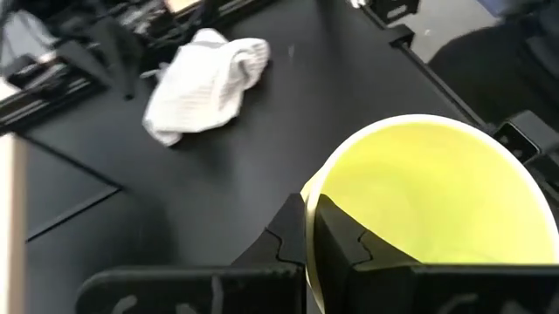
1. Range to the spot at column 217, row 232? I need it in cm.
Roughly 34.5 centimeters from the viewpoint.
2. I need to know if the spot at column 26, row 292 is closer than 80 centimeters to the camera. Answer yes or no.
Yes.
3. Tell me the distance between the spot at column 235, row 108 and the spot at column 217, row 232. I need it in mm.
approx 173 millimeters
